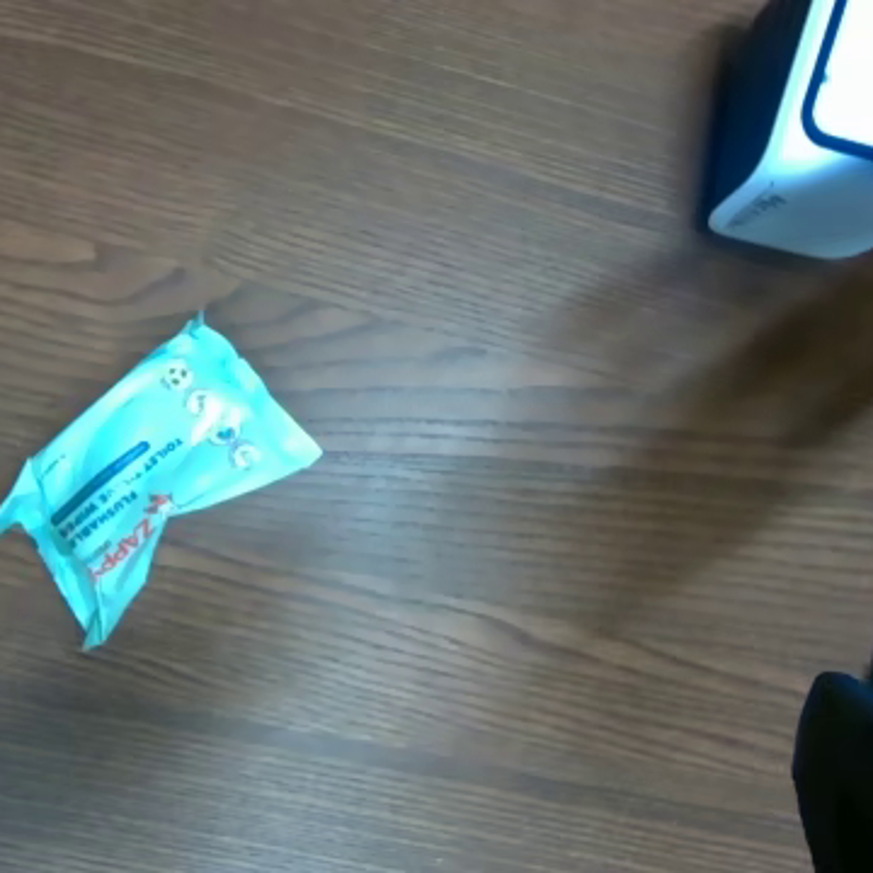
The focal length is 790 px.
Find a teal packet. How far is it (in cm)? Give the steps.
Location: (156, 476)
Edge pixels: (47, 566), (263, 382)
Apparent size = sqrt((263 - 47)^2 + (566 - 382)^2) = 284 px
Real size: about 11.9 cm
Distance = focal length * real size / apparent size = 790 * 11.9 / 284 = 33.1 cm
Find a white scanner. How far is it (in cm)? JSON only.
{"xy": [842, 120], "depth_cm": 34.5}
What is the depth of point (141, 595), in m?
0.345
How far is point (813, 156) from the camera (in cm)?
34.6
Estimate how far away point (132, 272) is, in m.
0.357
